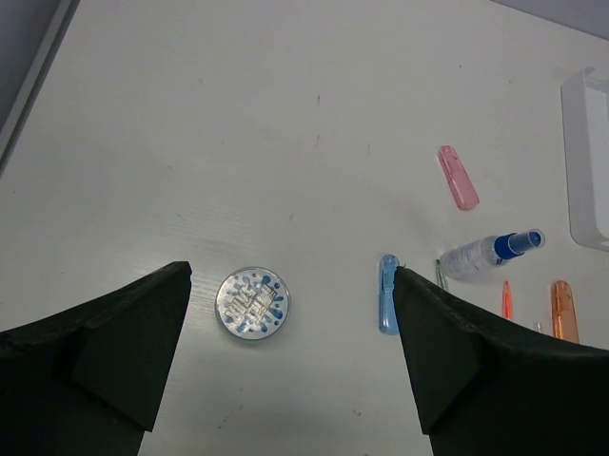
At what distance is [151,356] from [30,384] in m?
0.050

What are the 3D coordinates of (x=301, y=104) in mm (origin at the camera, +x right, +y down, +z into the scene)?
(-4, -153, 451)

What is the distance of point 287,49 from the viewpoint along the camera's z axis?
1.538 ft

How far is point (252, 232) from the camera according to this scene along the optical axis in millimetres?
397

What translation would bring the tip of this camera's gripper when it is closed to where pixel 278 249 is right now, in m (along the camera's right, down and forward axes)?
(-0.022, 0.003, 0.249)

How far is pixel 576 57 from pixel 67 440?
763mm

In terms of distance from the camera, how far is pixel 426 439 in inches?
4.18

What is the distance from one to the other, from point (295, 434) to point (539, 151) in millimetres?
479

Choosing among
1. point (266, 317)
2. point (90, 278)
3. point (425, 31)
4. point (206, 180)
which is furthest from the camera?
point (425, 31)

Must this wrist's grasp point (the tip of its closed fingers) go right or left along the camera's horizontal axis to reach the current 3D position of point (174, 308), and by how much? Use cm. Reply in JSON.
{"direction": "left", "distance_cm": 4.0}

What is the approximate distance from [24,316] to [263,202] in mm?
246

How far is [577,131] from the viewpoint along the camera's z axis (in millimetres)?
515

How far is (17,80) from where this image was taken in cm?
40.6

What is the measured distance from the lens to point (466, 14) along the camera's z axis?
0.554 meters

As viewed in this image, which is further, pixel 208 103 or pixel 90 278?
pixel 208 103

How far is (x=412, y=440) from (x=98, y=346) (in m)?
0.378

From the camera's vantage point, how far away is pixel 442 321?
93 mm

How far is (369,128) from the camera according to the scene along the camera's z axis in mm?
463

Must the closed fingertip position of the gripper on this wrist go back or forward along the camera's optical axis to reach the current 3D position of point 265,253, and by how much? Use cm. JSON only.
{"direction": "forward", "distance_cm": 24.5}

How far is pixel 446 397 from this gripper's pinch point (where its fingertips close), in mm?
75

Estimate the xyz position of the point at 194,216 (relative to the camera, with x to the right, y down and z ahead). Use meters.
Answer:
(-0.114, -0.016, 0.389)

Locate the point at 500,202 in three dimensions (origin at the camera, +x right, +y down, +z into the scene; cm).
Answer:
(25.0, -3.7, 47.5)

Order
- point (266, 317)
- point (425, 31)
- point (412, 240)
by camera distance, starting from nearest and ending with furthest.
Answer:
point (266, 317)
point (412, 240)
point (425, 31)

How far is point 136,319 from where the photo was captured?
0.104 m

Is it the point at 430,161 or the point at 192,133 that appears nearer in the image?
the point at 192,133

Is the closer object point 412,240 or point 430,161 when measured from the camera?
point 412,240

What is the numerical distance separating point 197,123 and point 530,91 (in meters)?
0.473
